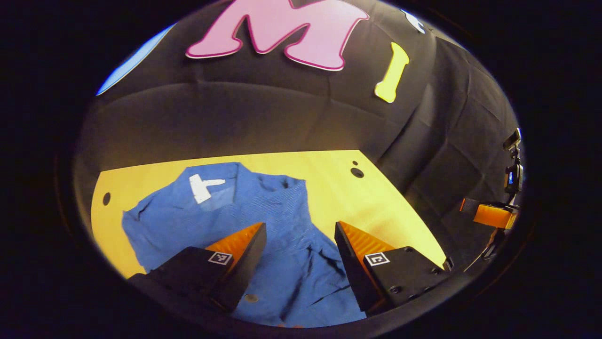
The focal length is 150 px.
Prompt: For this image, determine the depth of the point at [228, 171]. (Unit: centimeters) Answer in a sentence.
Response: The distance between the lens and the point at [228, 171] is 33.7 cm.

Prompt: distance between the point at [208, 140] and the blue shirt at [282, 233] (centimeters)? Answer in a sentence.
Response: In the real scene, the point at [208, 140] and the blue shirt at [282, 233] are separated by 31.7 cm, point to point.

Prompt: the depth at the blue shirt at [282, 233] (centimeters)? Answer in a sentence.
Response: The distance from the camera to the blue shirt at [282, 233] comes out to 25.8 cm.

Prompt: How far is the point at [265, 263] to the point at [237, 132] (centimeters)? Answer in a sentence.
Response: The real-world distance between the point at [265, 263] and the point at [237, 132] is approximately 33.9 cm.

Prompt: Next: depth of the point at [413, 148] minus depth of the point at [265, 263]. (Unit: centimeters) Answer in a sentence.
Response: From the camera, the point at [413, 148] is more distant than the point at [265, 263] by 36.2 cm.

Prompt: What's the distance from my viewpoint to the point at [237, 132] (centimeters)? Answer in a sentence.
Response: Measured from the camera, the point at [237, 132] is 34.3 cm away.

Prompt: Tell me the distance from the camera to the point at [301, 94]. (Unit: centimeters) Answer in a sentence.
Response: The scene depth at the point at [301, 94] is 30.1 cm.

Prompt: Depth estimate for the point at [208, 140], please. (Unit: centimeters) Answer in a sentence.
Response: Measured from the camera, the point at [208, 140] is 33.1 cm away.

